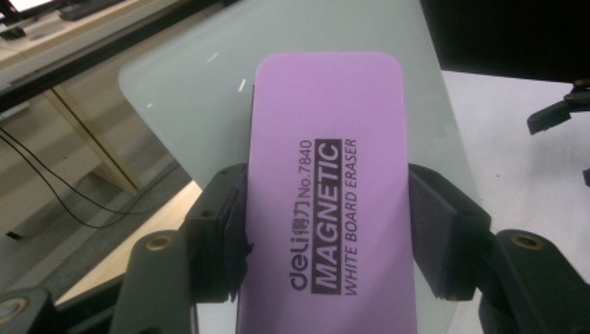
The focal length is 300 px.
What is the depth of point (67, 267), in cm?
127.1
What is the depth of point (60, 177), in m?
1.167
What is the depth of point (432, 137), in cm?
23.9
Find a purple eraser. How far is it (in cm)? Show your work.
Pixel: (329, 284)
Edges: (248, 193), (407, 193)
Span in the image = 407 - 248 = 159 px
Real span ~ 4.2 cm
Depth = focal length * real span / span in the image = 300 * 4.2 / 159 = 7.9 cm
